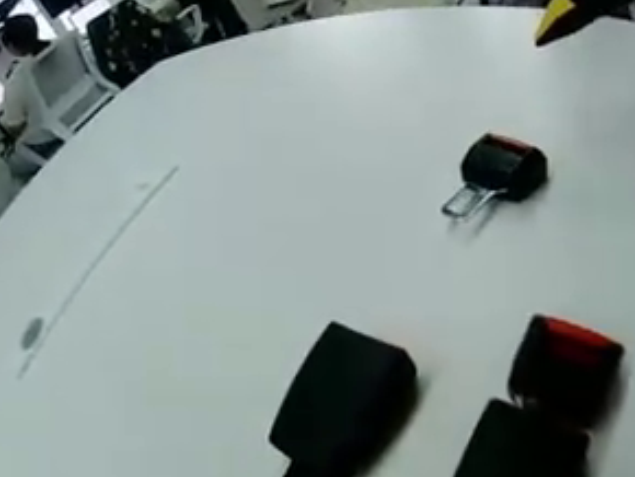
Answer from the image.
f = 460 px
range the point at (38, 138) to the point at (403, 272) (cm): 257.0
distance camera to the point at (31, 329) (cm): 44.8
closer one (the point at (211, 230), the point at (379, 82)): point at (211, 230)
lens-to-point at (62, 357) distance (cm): 38.3
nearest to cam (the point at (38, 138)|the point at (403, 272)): point at (403, 272)
